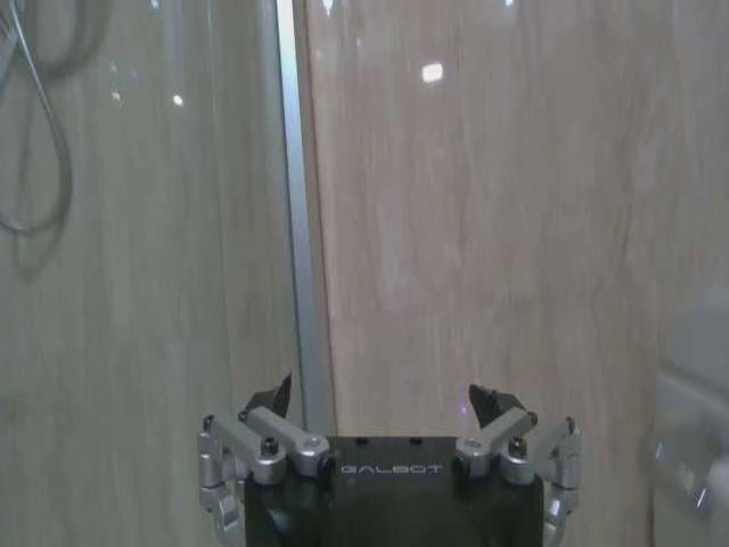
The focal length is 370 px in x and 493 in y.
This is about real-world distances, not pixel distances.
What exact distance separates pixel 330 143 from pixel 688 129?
0.41m

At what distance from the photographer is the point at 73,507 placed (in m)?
0.52

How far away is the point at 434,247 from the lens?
1.501ft

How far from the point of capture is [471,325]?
1.452 ft

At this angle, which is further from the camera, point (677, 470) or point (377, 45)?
point (377, 45)

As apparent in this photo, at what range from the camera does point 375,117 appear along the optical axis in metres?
0.48

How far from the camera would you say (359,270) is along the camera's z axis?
47.6 centimetres

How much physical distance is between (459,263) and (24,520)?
2.260ft

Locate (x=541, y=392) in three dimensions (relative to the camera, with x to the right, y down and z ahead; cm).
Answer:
(19.8, 9.8, 42.0)

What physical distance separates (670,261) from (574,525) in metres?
0.24

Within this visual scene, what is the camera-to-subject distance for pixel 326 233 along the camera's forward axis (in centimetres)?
45.7

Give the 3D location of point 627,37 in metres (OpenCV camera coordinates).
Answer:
(0.298, -0.209, 0.420)

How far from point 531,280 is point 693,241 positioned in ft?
0.55

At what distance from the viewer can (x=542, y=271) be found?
1.401 feet

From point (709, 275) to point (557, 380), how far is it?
17.5 cm

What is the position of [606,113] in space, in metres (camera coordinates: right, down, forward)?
(0.274, -0.143, 0.421)

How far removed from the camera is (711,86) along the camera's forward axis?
39.9 cm

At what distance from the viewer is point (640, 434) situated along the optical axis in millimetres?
394

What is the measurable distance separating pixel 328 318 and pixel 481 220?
0.676 ft
